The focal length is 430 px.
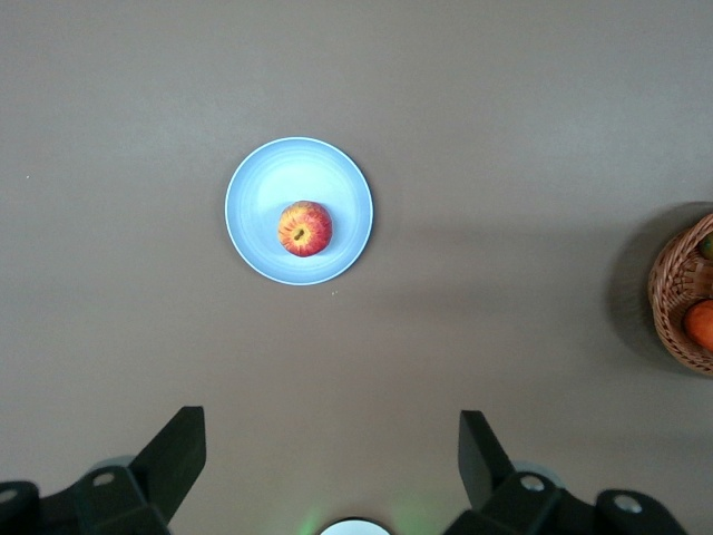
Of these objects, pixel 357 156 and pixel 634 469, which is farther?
pixel 634 469

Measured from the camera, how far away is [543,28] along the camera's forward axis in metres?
0.557

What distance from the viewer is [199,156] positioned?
1.939ft

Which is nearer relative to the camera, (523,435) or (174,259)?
(174,259)

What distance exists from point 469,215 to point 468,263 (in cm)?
6.9

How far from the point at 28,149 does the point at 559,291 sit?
2.545ft

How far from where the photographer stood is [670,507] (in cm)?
70.6

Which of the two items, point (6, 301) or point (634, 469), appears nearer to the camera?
point (6, 301)

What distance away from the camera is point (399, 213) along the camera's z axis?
0.607 metres

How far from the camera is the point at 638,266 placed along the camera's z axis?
624 millimetres

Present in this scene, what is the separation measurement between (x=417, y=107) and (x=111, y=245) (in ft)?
1.548

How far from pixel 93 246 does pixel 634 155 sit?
77.4 centimetres

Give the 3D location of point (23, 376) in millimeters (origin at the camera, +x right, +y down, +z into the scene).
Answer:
(-517, 160, 659)

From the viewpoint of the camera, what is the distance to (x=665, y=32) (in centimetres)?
55.8

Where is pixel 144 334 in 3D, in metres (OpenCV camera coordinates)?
(-0.324, 0.094, 0.645)

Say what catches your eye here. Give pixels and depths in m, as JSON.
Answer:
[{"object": "apple", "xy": [303, 227], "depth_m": 0.547}]

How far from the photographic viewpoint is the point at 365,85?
0.572 metres

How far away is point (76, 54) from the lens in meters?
0.563
